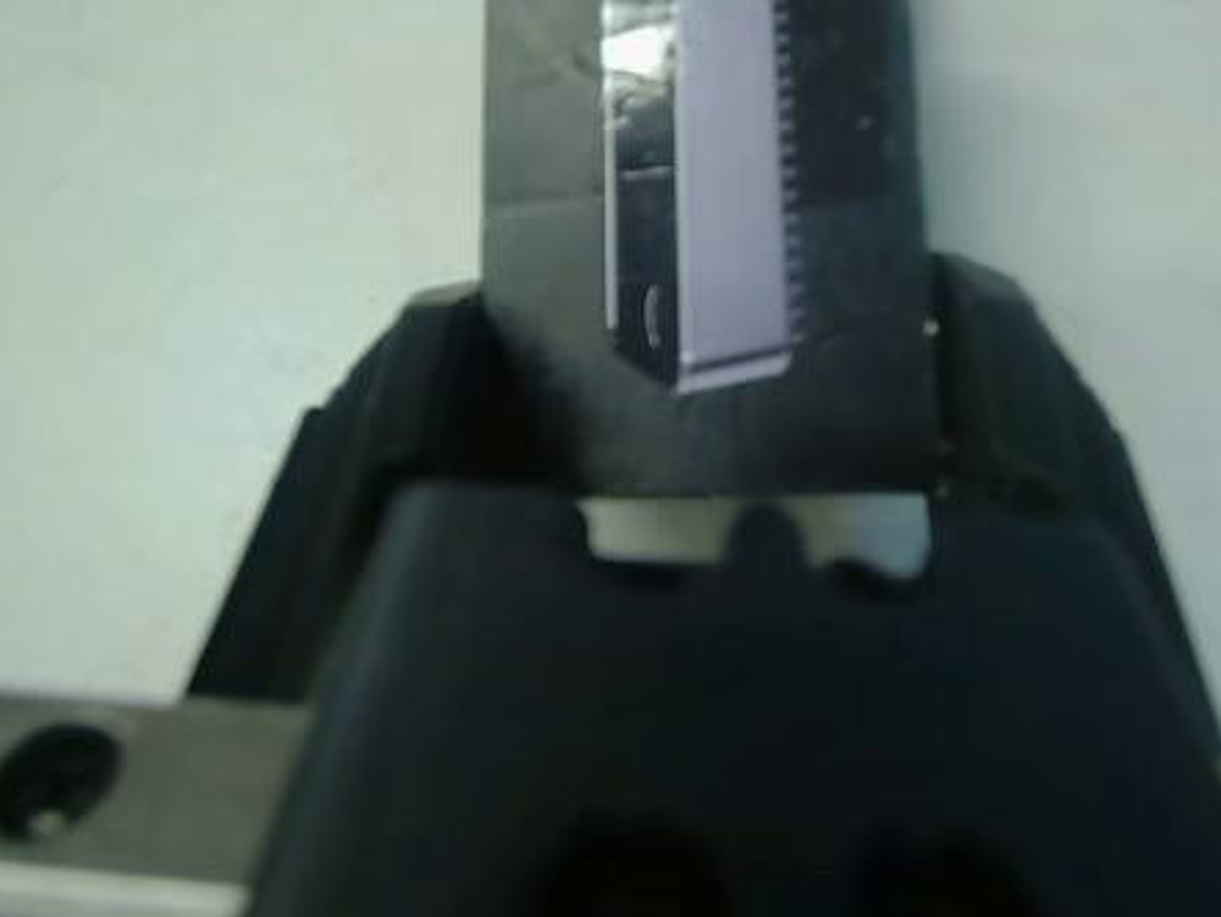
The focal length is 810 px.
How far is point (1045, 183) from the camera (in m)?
0.14
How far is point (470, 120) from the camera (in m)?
0.16
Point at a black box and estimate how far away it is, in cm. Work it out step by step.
Location: (705, 261)
Edge pixels: (488, 104), (910, 81)
Size in pixels = sqrt((910 - 488)**2 + (104 - 81)**2) = 423 px
Physical size ~ 5.2 cm
Depth = focal length * physical size / size in pixels = 810 * 5.2 / 423 = 10.0 cm
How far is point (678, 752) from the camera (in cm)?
4.4
